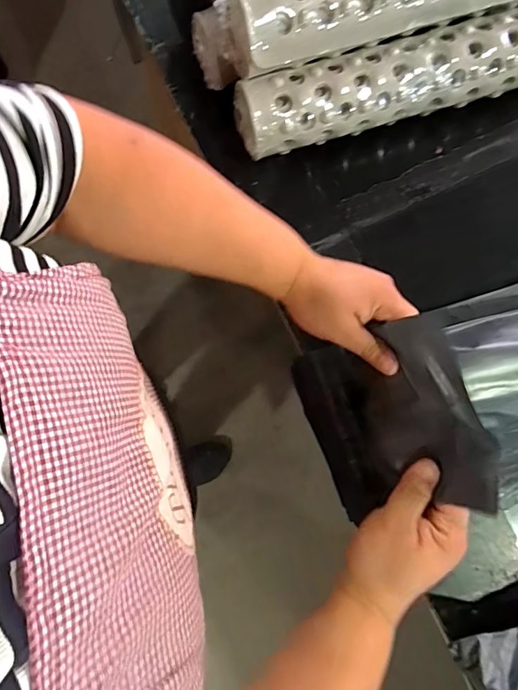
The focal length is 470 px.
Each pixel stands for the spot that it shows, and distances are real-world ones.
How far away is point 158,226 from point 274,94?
23.5 cm

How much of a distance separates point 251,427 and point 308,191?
3.117ft

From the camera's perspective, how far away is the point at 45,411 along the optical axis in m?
0.223

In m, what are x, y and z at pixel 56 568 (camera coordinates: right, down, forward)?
(-0.088, 0.094, 0.215)

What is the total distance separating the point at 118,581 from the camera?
0.249 m

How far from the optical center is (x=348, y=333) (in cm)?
39.5

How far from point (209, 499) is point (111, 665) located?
115.4 cm

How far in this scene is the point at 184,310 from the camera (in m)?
1.420

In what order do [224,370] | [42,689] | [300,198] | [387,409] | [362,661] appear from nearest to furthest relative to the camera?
1. [42,689]
2. [362,661]
3. [387,409]
4. [300,198]
5. [224,370]

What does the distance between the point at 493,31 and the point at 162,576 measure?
1.953 ft

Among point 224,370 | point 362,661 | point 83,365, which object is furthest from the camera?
point 224,370

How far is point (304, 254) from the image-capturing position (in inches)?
15.21

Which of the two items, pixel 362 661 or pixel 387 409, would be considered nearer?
pixel 362 661

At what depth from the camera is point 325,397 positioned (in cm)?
50.9

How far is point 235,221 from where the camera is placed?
0.358 meters

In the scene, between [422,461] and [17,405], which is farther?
[422,461]

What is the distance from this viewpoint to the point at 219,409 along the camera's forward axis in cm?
134.9

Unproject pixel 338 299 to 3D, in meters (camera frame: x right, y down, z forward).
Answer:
(0.063, -0.040, 0.387)

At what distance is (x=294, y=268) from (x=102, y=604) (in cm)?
25.5

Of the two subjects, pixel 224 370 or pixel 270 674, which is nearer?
pixel 270 674

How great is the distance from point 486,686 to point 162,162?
1.592ft

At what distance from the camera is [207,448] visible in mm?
1357

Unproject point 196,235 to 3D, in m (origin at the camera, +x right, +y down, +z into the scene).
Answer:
(-0.049, -0.087, 0.357)
